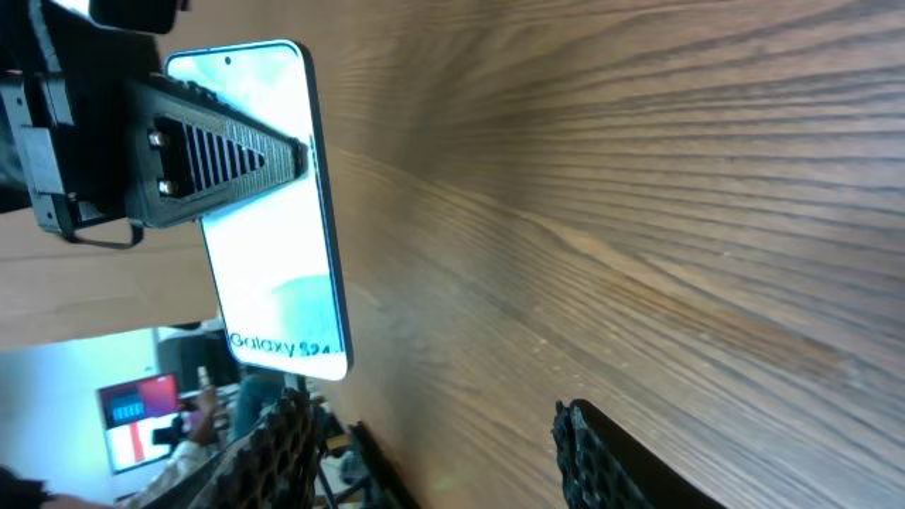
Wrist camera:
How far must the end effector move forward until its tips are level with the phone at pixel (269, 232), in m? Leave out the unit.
0.125
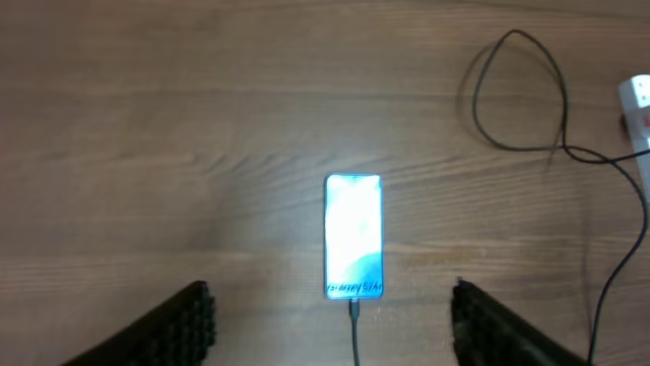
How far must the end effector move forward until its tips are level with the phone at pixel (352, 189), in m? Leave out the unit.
0.317
